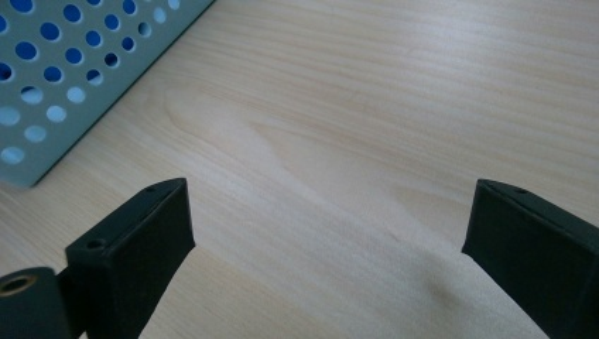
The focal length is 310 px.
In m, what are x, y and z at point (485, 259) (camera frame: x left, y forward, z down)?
(-0.053, 0.086, 0.025)

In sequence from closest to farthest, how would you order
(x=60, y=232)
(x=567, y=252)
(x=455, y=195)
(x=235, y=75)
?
1. (x=567, y=252)
2. (x=455, y=195)
3. (x=60, y=232)
4. (x=235, y=75)

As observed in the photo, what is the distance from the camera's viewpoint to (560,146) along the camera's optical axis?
139 mm

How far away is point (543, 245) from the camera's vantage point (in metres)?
0.07

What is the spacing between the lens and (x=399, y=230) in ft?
0.44

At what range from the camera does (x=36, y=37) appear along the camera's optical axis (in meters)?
0.15

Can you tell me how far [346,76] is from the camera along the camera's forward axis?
180mm

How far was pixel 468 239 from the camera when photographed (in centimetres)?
9.2

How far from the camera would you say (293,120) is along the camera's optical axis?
0.17 m

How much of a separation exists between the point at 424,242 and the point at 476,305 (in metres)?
0.03

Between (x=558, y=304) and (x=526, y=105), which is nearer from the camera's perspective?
(x=558, y=304)

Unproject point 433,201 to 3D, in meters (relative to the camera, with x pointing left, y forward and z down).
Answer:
(-0.060, 0.137, 0.014)

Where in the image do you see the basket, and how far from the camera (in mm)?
(57, 78), 169 mm

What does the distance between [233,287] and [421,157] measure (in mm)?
105

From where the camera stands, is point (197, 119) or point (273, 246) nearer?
point (273, 246)

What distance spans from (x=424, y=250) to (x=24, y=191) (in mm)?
219

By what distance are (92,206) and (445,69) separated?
0.21 metres

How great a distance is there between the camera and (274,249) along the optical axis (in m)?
0.14
